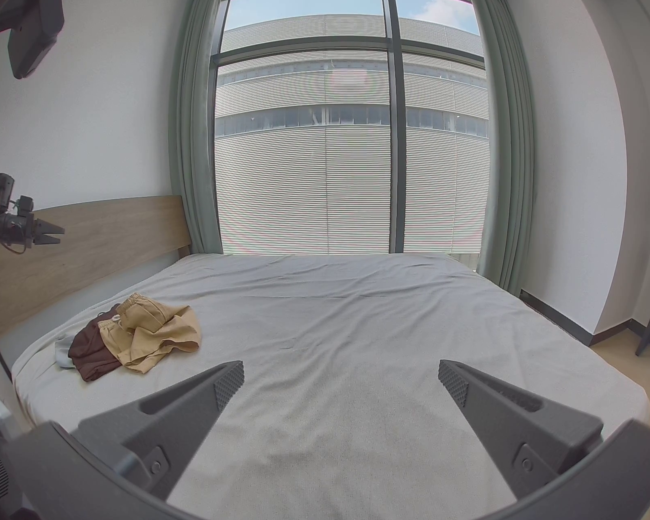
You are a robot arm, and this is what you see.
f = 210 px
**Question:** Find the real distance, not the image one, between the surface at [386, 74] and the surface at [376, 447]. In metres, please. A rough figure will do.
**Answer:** Around 2.04 metres, point to point.

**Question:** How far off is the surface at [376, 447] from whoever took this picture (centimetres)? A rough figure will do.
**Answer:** Roughly 27 centimetres from the viewpoint.

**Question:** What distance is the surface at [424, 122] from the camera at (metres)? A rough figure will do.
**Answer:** 1.24 metres.

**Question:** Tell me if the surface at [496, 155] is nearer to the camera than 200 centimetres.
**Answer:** yes

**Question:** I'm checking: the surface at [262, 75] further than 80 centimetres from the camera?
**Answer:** yes

